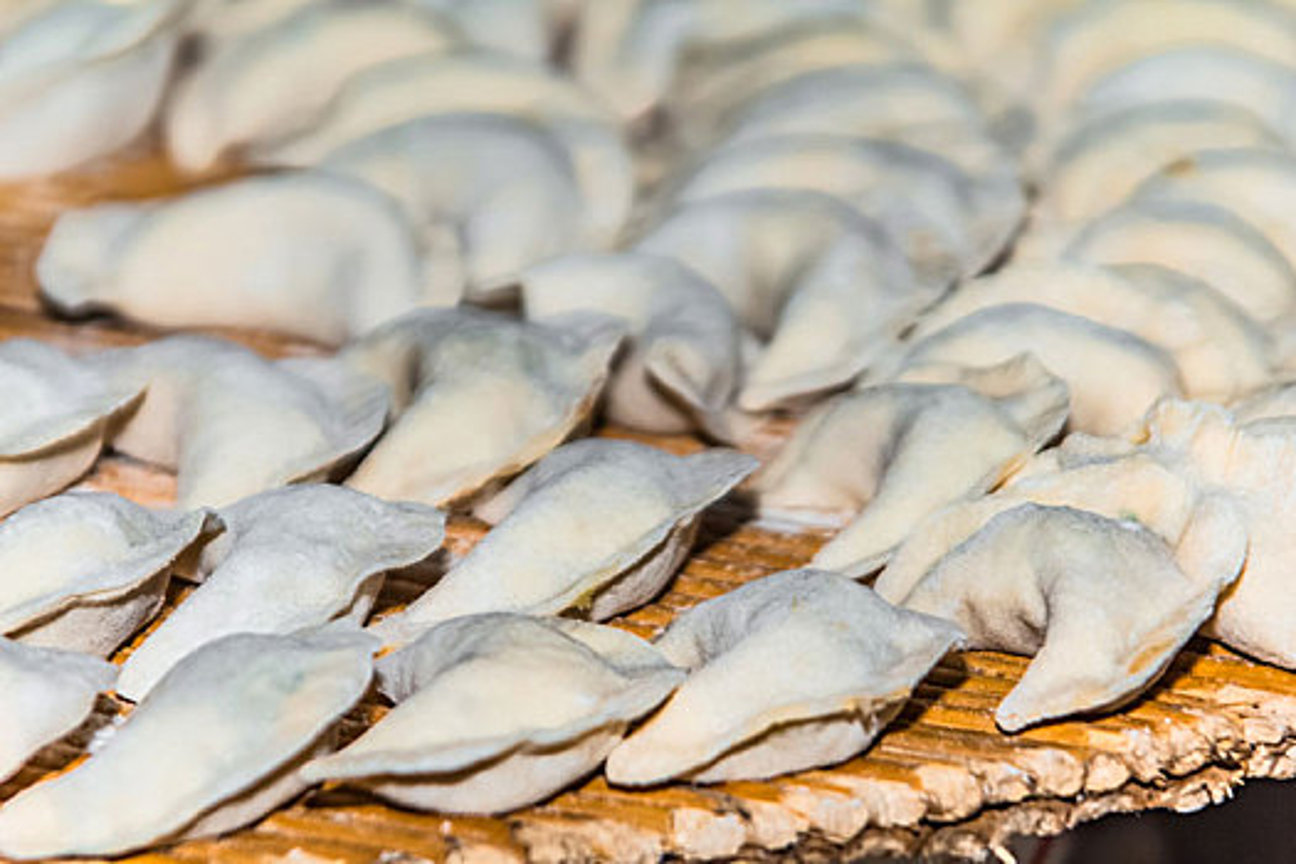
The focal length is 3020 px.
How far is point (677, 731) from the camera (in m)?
0.43
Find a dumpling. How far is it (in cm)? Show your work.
Pixel: (245, 257)
Endpoints: (38, 262), (457, 277)
Apparent size = sqrt((457 - 38)^2 + (277 - 262)^2) = 419 px
Actual size: about 7.8 cm
Distance = focal length * actual size / apparent size = 3020 * 7.8 / 419 = 56.2 cm
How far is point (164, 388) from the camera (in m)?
0.50
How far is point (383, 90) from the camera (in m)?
0.61
